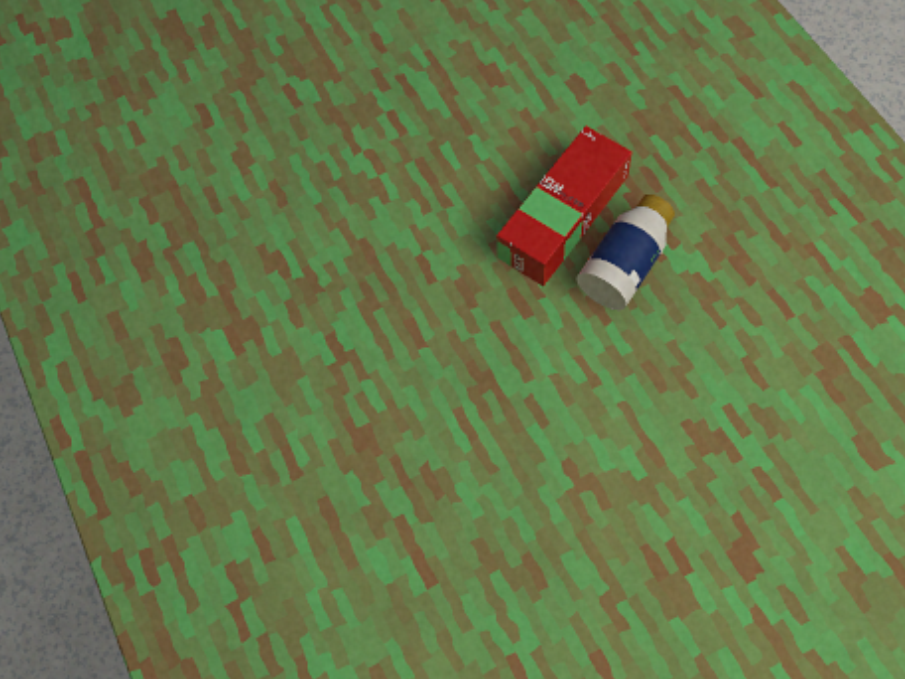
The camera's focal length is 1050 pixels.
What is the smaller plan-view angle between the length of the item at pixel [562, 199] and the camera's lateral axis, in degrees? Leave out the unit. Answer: 53
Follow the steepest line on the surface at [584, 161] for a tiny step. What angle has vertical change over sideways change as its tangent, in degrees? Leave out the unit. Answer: 0
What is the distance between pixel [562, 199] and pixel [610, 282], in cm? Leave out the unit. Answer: 8
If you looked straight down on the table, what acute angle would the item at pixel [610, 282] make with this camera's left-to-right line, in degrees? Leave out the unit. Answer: 56
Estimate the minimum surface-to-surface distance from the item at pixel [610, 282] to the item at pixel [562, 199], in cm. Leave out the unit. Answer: 2
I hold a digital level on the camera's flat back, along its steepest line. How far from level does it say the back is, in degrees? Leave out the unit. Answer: 23
